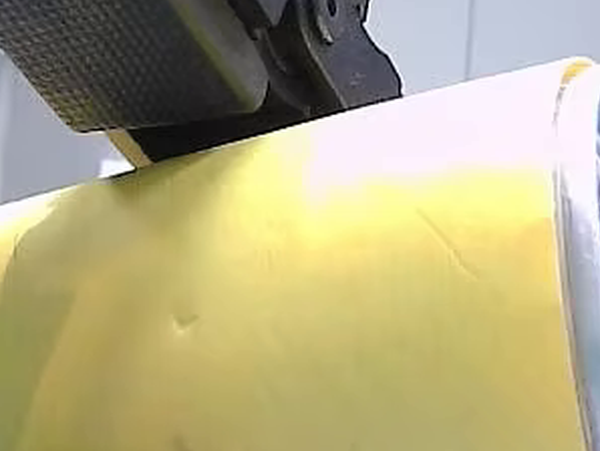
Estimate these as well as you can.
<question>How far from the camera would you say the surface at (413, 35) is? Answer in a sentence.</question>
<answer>The surface at (413, 35) sits about 2.4m away.</answer>
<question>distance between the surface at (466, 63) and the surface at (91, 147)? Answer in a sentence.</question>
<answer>My estimate is 0.7m.</answer>
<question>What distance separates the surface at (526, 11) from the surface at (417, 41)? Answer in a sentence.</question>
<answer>It's about 0.2m.</answer>
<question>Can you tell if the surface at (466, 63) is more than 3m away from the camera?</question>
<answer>No.</answer>
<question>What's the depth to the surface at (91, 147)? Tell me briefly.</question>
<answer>Somewhere near 2.6m.</answer>
